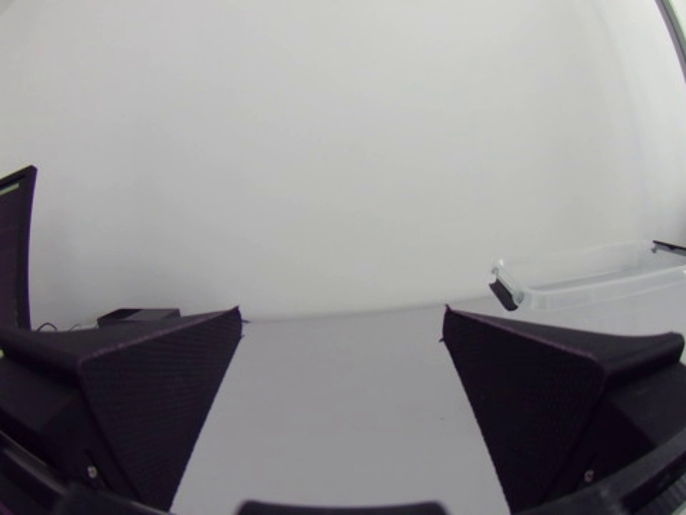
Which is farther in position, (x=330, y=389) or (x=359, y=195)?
(x=359, y=195)

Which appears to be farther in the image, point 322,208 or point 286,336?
point 322,208

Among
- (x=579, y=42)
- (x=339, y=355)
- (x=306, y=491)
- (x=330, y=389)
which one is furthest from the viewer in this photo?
(x=579, y=42)

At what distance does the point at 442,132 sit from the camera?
731 mm

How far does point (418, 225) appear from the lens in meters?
0.774

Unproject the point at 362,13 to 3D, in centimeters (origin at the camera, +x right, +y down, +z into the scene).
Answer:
(5.3, -63.9, 67.8)

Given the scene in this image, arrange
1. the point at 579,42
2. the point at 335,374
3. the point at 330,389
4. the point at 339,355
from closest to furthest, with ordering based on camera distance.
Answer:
the point at 330,389
the point at 335,374
the point at 339,355
the point at 579,42

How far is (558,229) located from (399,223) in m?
0.458

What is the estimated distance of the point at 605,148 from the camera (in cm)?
70.2

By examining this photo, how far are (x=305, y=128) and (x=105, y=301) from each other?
85.4 cm

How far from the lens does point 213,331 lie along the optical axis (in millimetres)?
93

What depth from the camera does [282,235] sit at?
31.26 inches

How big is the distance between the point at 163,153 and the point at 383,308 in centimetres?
73.1

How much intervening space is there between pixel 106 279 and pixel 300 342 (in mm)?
705

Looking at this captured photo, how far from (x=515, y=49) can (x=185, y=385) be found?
1.001 m

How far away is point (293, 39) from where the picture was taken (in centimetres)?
70.0

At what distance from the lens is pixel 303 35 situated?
0.697 metres

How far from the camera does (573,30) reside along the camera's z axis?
0.636 meters

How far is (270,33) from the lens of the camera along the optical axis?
69.8 centimetres

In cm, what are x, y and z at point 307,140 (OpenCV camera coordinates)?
(-8.6, -28.3, 75.0)

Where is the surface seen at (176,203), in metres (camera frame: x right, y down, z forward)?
(-0.454, -0.140, 0.793)

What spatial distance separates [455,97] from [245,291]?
2.425 feet
